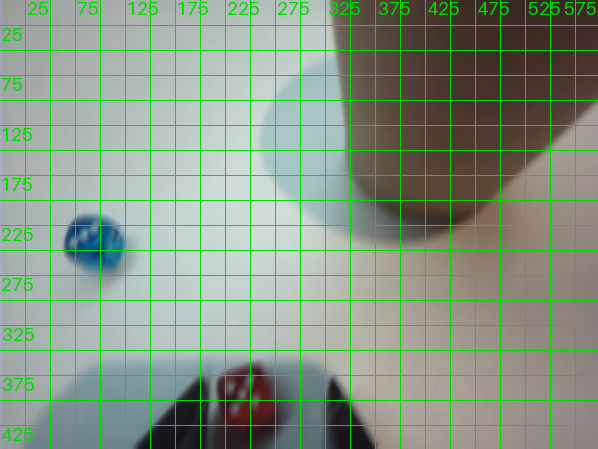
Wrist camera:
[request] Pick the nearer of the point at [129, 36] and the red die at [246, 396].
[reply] The red die at [246, 396].
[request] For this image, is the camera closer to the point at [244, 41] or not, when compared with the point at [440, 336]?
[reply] No.
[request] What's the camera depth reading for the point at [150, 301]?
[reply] Around 12.3cm.
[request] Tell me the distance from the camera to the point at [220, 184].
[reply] Around 13.8cm.
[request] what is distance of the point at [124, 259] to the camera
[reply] Around 12.9cm.
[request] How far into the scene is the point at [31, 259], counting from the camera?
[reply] Around 13.0cm.
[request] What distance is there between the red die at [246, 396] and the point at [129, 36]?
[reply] Around 14.3cm.
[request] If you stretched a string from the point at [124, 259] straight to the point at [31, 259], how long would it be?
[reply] Around 2.9cm.
